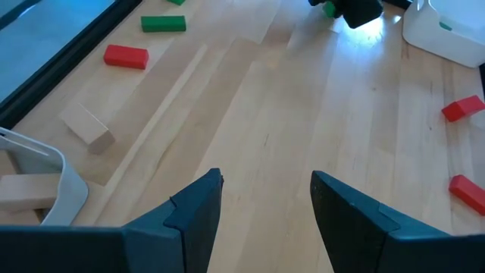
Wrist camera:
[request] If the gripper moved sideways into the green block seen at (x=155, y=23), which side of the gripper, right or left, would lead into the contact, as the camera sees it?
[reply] left
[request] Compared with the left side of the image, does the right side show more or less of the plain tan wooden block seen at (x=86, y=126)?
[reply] less
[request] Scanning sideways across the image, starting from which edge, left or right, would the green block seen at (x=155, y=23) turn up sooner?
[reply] left
